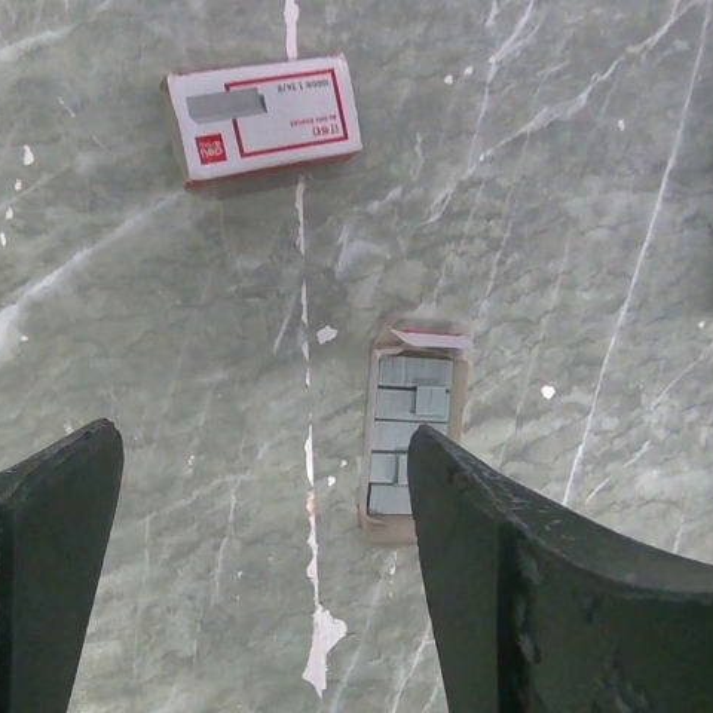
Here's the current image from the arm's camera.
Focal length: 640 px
The fingertips would draw even with the red-and-white box located at (265,115) after a forward move of 5 inches.
